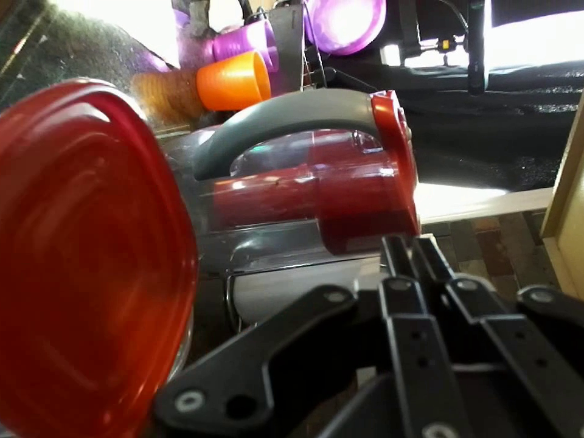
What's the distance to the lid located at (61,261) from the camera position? 189 millimeters
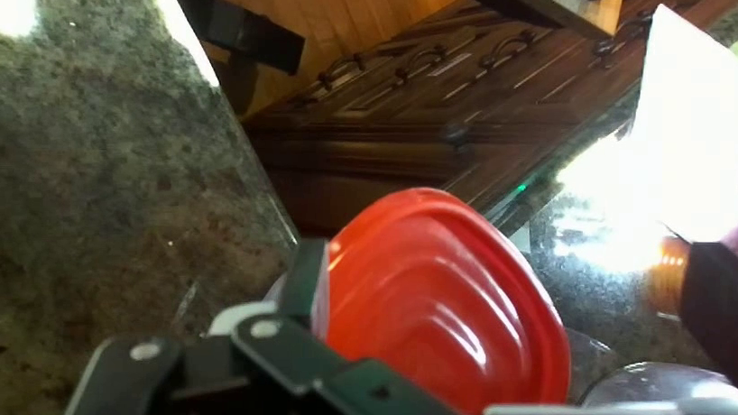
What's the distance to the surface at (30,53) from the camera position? 258 millimeters
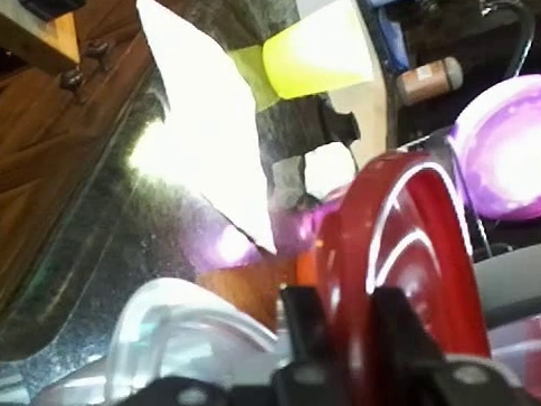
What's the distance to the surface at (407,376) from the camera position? 138 millimeters
